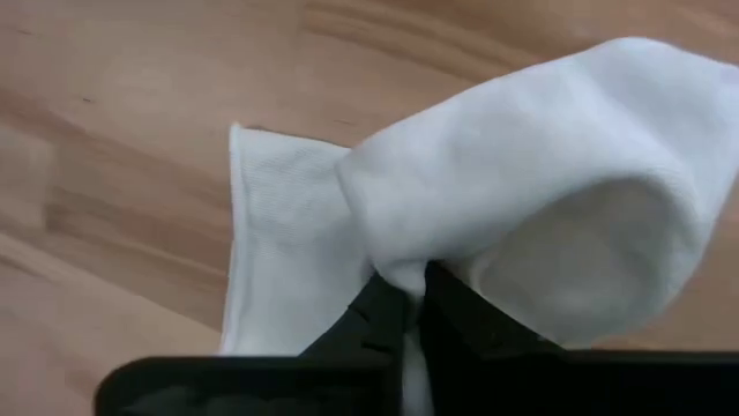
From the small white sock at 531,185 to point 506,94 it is 0.9 in.
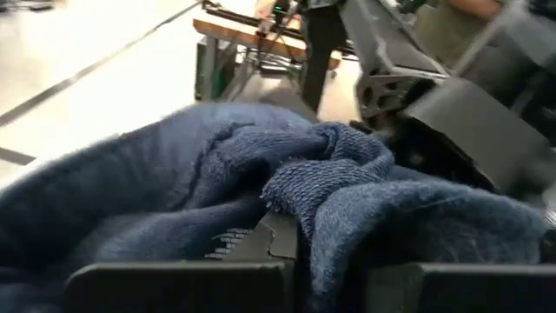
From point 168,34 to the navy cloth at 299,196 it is 131.4 in.
